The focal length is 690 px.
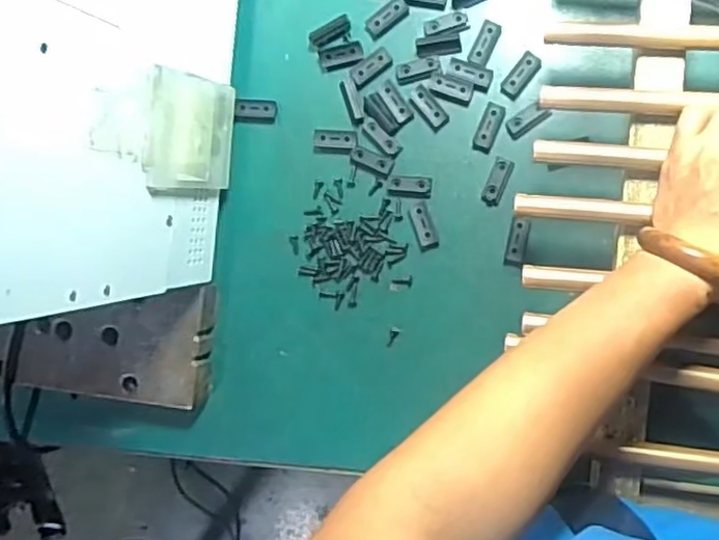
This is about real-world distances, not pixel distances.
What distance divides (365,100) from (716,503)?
1.333ft

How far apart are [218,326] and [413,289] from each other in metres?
0.172

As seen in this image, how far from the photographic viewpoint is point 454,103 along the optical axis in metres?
0.534

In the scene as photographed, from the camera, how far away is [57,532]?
5.815 feet

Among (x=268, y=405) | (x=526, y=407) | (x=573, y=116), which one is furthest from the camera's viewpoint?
(x=268, y=405)

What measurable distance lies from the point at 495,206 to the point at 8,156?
12.77 inches

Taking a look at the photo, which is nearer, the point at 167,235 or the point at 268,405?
the point at 167,235

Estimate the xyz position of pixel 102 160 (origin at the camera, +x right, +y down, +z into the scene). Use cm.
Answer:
(-14.9, -6.7, 43.6)

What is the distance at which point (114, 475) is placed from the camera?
1.770 meters

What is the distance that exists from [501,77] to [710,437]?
0.320 metres

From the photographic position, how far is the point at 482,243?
21.07 inches

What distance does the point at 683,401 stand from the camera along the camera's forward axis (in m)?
0.504

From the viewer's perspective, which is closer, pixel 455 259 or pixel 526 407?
pixel 526 407

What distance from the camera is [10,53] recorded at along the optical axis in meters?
0.356

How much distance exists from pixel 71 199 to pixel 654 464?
0.406 meters

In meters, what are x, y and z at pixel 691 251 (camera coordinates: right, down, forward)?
(0.200, -0.011, 0.388)

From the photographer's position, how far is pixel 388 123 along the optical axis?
549 millimetres

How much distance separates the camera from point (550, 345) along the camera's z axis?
38.0 cm

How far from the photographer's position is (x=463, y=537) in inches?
13.06

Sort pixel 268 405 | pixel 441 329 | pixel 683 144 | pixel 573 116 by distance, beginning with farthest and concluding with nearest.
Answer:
1. pixel 268 405
2. pixel 441 329
3. pixel 573 116
4. pixel 683 144

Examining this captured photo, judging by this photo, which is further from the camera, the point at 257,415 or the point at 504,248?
the point at 257,415

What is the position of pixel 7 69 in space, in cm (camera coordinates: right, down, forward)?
(-16.6, -9.9, 35.6)

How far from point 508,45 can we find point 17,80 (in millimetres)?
335
